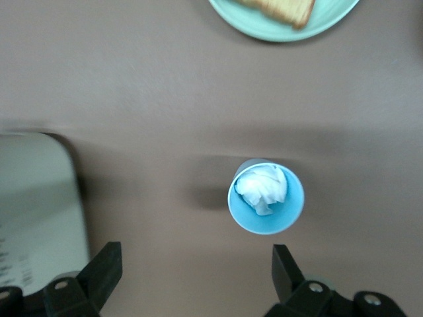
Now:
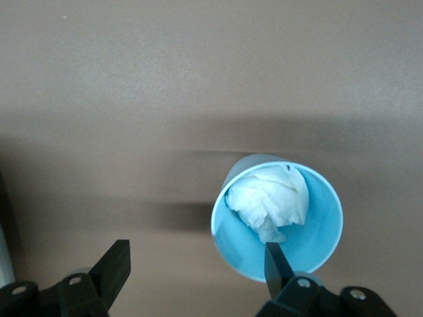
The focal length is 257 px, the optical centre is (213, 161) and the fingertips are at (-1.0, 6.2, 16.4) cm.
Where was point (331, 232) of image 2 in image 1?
[298, 206]
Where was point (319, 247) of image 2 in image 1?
[291, 215]
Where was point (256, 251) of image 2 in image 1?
[253, 219]
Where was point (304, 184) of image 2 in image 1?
[284, 177]
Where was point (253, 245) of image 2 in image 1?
[252, 216]
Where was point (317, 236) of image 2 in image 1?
[290, 208]
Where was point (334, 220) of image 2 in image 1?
[299, 198]
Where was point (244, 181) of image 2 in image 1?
[247, 175]
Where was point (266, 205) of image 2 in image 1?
[260, 190]
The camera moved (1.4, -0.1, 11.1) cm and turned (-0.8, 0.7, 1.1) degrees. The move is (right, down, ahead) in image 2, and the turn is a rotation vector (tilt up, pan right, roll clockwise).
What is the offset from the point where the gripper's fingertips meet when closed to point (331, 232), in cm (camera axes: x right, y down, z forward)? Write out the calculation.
In image 1: (298, 206)
Lens distortion: small
With the camera's turn undone = (298, 206) rotated by (0.8, -0.7, -1.1) degrees = (295, 201)
Shift in x = 295 - 331 = -36 px
Pixels from centre = 295 - 213 = 82 px
Depth = (focal length * move right - pixels from centre * move ahead) / shift = (257 * 1.4 - 82 * 11.1) / (-36) = (359.8 - 910.2) / (-36) = -550.4 / (-36) = 15.3 cm
Right of the camera = (x - centre x) * depth / focal length = (331 - 213) * 15.3 / 257 = 7.0 cm
Down from the camera = (y - centre y) * depth / focal length = (232 - 161) * 15.3 / 257 = 4.2 cm
From the fingertips = (right, down, depth) - fingertips = (7.0, 4.2, 15.3) - (-1.0, 6.2, 16.4) = (8.0, -2.0, -1.1) cm
Between the fingers? no
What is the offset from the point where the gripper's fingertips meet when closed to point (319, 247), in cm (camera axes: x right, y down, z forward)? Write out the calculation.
In image 1: (291, 215)
Lens distortion: small
With the camera's turn undone = (291, 215) rotated by (0.8, -0.7, -1.1) degrees = (288, 210)
Shift in y = 210 - 247 = -37 px
Pixels from centre = 210 - 161 = 49 px
Depth = (focal length * move down - pixels from centre * move ahead) / shift = (257 * (-0.1) - 49 * 11.1) / (-37) = (-25.7 - 543.9) / (-37) = -569.6 / (-37) = 15.4 cm
Right of the camera = (x - centre x) * depth / focal length = (319 - 213) * 15.4 / 257 = 6.4 cm
Down from the camera = (y - centre y) * depth / focal length = (247 - 161) * 15.4 / 257 = 5.2 cm
From the fingertips = (right, down, depth) - fingertips = (6.4, 5.2, 15.4) - (-1.0, 6.2, 16.4) = (7.4, -1.0, -1.0) cm
Between the fingers? no
